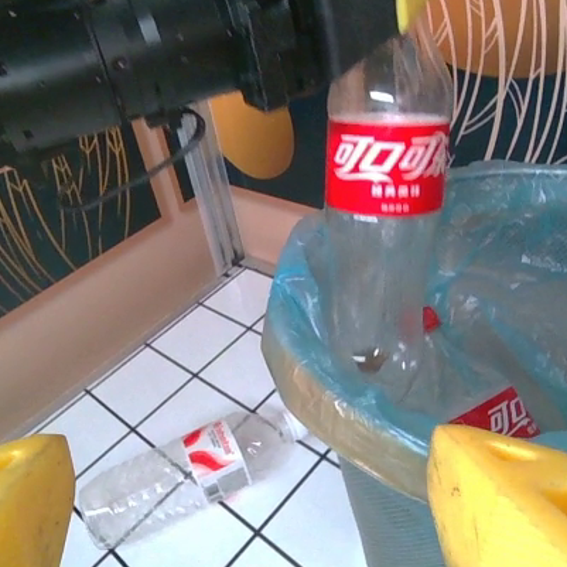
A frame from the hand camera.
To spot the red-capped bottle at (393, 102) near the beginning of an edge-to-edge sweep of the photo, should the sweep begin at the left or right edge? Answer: Right.
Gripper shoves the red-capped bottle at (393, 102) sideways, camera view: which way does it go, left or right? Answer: Right.
